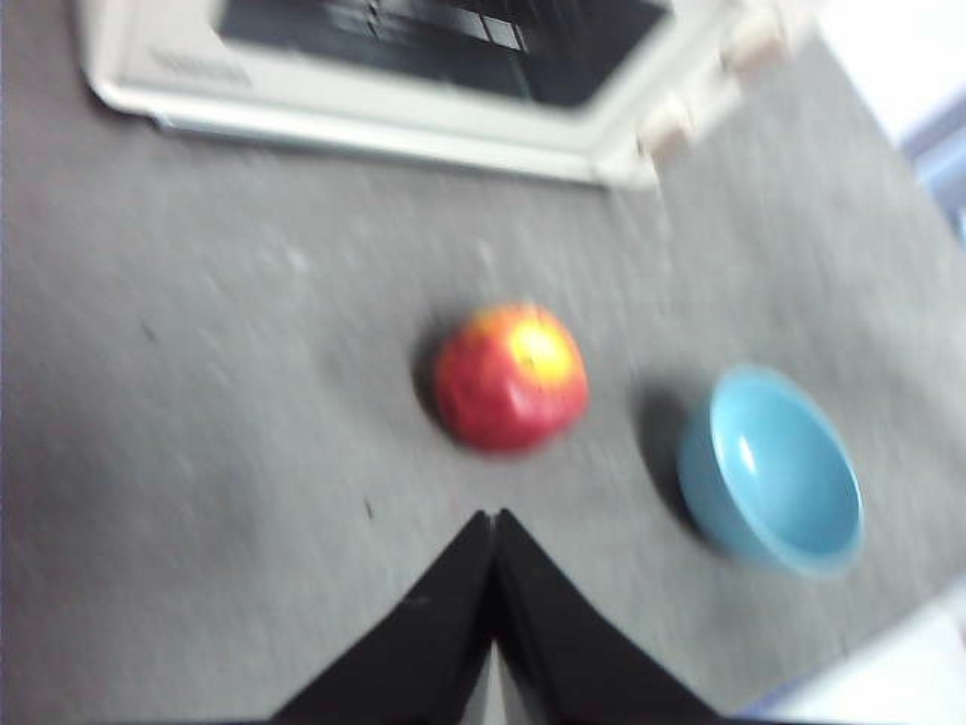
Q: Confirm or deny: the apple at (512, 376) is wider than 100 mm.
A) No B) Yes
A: A
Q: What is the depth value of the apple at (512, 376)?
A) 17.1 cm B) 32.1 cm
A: B
